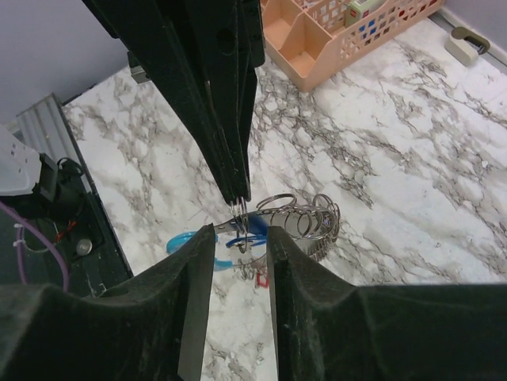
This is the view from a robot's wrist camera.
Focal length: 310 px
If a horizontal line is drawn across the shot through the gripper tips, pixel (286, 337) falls below it.
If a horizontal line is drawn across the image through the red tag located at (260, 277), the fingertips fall above it.
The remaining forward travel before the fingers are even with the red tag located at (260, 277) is 0.12 meters.
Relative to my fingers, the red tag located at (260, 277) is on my right.
